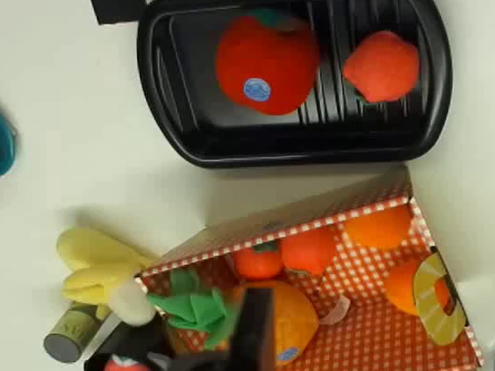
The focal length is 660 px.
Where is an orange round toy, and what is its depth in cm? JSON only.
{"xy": [305, 247], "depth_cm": 58.0}
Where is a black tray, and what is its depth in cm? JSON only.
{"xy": [341, 131], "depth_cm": 57.3}
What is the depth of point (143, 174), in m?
0.65
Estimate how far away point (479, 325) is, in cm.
66.8
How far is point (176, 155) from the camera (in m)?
0.63
